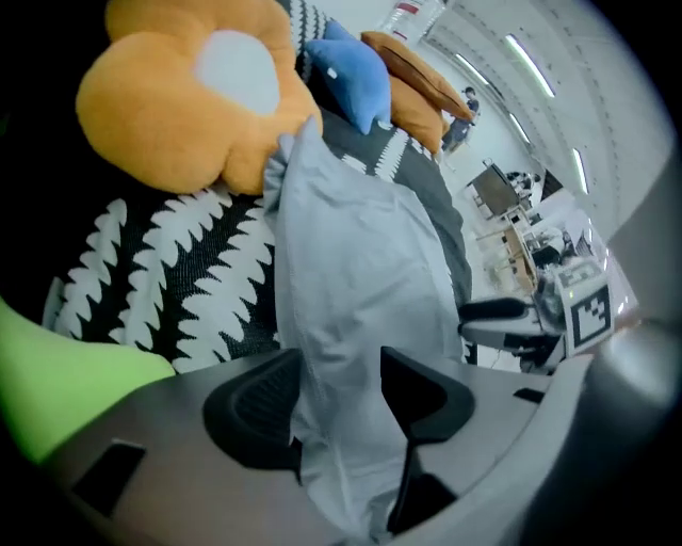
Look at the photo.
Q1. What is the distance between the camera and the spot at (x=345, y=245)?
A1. 16 cm.

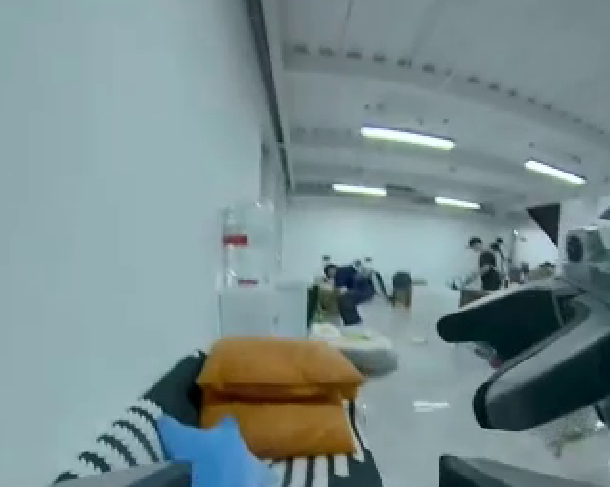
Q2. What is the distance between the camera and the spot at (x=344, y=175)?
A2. 537 cm.

